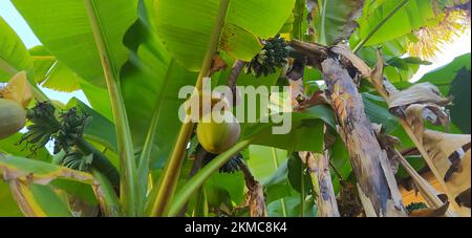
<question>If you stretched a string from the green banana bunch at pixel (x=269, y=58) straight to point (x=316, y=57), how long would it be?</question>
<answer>0.17 metres.</answer>
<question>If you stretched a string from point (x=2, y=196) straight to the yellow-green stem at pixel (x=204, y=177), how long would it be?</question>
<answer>0.72 metres.</answer>
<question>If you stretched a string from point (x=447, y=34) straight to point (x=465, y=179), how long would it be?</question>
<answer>1.49 metres.</answer>
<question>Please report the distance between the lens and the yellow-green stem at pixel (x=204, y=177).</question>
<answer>2.31 metres.</answer>
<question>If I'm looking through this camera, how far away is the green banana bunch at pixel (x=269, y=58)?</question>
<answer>2.44 metres.</answer>
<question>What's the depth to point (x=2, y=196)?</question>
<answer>2.40 metres.</answer>
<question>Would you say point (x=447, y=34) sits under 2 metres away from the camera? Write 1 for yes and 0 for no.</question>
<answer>0</answer>
